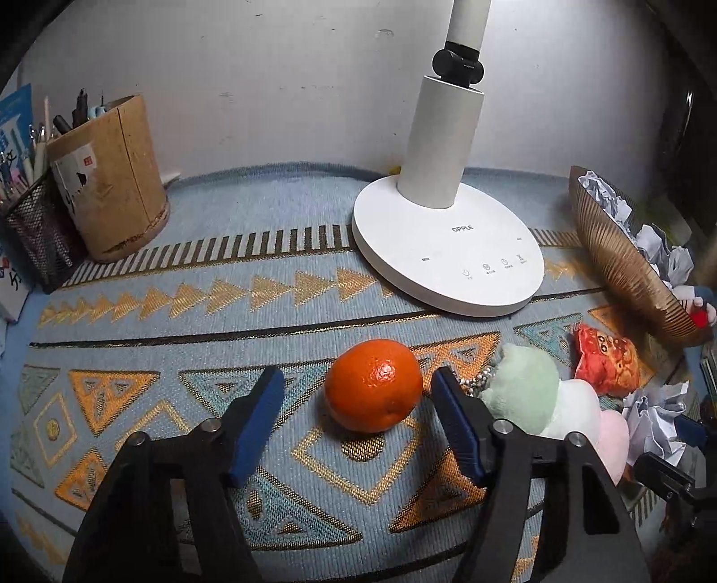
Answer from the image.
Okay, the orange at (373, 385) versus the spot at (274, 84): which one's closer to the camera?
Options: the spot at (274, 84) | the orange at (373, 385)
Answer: the orange at (373, 385)
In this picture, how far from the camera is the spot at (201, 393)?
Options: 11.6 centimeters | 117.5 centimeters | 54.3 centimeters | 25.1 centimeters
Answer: 11.6 centimeters
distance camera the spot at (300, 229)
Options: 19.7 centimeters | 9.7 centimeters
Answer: 19.7 centimeters
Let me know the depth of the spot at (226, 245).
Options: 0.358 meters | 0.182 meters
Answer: 0.182 meters
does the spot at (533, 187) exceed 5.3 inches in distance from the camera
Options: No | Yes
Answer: Yes
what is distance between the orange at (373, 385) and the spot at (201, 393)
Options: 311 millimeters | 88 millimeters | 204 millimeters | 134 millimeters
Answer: 88 millimeters
